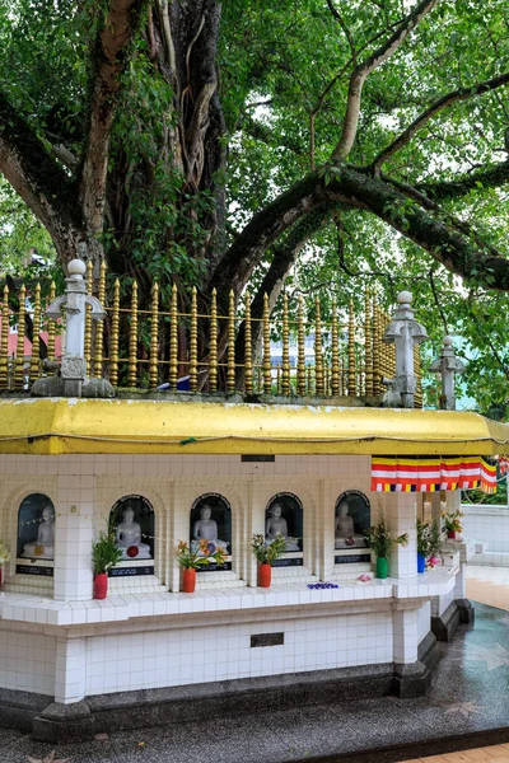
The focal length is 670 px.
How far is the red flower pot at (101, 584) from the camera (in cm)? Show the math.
Endpoints: (100, 572), (100, 600)
True size ≈ 26.0 cm
Apparent size = 600 - 572 = 28 px
Distance = focal length × true size / apparent size = 670 × 26.0 / 28 = 622.1 cm
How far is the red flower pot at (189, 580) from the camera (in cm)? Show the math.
Endpoints: (189, 567), (189, 593)
True size ≈ 26.3 cm
Apparent size = 593 - 567 = 26 px
Distance = focal length × true size / apparent size = 670 × 26.3 / 26 = 677.7 cm
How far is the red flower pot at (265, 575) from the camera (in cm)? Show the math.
Endpoints: (265, 562), (265, 588)
True size ≈ 27.1 cm
Apparent size = 588 - 562 = 26 px
Distance = focal length × true size / apparent size = 670 × 27.1 / 26 = 698.3 cm
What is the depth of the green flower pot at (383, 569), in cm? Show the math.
Endpoints: (382, 556), (382, 579)
True size ≈ 25.3 cm
Apparent size = 579 - 556 = 23 px
Distance = focal length × true size / apparent size = 670 × 25.3 / 23 = 737.0 cm
